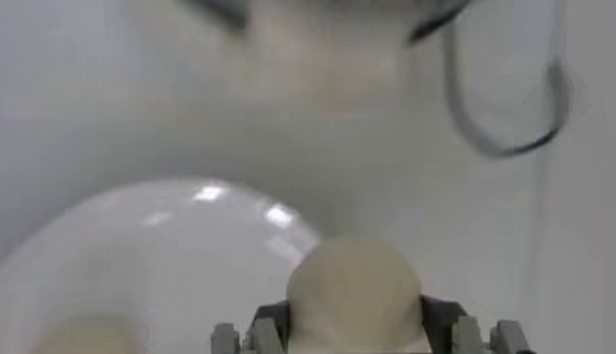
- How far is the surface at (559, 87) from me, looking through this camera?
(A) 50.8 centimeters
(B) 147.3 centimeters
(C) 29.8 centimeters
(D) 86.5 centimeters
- A
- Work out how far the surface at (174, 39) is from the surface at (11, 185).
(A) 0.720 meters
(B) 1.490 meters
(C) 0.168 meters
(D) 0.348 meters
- C
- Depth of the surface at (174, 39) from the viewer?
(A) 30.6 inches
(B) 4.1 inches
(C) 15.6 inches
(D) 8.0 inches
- C
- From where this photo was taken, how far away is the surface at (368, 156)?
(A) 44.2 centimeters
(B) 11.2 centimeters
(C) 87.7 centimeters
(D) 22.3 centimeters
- A
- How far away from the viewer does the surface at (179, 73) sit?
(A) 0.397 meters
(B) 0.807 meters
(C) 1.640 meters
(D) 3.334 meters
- A
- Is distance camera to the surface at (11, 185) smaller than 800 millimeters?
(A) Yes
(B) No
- A
